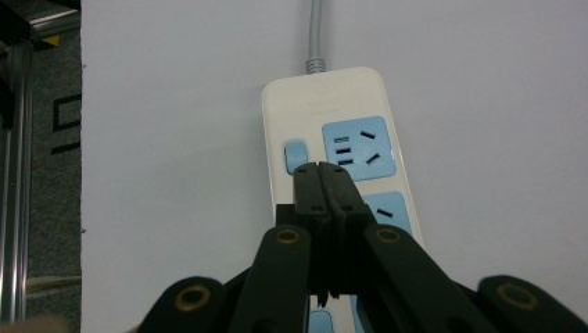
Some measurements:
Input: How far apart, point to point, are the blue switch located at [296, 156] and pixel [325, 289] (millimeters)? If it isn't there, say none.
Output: 90 mm
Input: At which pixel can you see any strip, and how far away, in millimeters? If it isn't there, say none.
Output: [333, 139], 161 mm
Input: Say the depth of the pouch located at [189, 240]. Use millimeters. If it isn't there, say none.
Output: none
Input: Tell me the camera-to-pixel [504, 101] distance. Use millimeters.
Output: 192 mm
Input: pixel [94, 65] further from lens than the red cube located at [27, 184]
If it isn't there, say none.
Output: none
